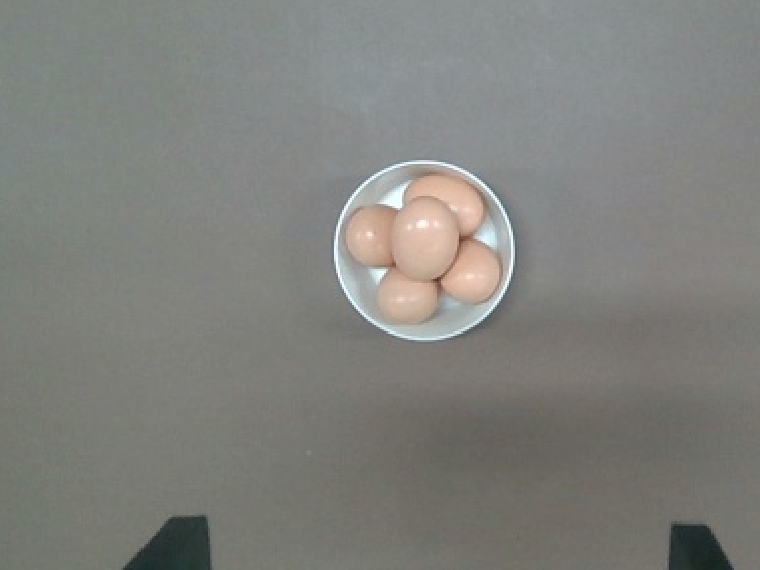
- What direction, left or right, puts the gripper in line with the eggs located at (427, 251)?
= left
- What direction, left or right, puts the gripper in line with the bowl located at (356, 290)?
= left
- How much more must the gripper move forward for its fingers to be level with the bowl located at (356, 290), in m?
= 0.365
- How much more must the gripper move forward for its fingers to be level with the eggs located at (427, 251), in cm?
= 34.6
